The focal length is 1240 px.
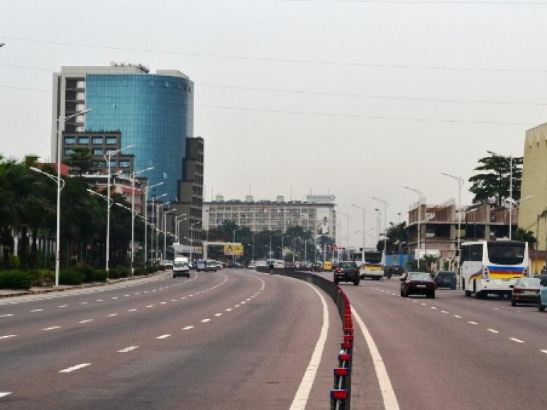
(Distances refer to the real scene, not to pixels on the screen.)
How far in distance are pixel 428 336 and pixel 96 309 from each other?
18.6 metres

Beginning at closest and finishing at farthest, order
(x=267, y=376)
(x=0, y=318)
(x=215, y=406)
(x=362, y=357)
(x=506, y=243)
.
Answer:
(x=215, y=406) → (x=267, y=376) → (x=362, y=357) → (x=0, y=318) → (x=506, y=243)

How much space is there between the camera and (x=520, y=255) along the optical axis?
64441 millimetres

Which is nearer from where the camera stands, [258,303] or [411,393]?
[411,393]

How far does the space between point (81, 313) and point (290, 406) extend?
92.9ft

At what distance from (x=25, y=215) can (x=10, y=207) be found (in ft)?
9.25

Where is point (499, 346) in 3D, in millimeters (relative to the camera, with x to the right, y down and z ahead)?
(4979, 3124, 27179)

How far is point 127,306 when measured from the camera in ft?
162

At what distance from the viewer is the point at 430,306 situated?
177 ft

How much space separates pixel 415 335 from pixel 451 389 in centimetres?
1418

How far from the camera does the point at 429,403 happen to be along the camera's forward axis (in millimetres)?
15354

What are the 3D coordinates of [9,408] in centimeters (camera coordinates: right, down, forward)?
(-304, 235, 1434)

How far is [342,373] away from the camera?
990 cm

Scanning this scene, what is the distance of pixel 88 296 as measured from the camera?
208ft

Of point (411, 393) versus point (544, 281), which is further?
point (544, 281)

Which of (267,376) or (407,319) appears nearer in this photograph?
(267,376)

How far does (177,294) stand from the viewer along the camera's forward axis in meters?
67.5

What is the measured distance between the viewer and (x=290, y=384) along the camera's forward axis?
17.6m

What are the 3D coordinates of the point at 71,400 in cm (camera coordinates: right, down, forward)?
(-249, 241, 1532)

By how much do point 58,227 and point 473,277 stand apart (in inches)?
978

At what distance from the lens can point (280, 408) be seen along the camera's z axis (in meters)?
14.6

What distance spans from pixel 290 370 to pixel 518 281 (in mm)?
39534

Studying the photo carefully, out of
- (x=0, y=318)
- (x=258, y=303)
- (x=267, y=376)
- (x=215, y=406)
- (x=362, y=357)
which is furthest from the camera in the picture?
(x=258, y=303)
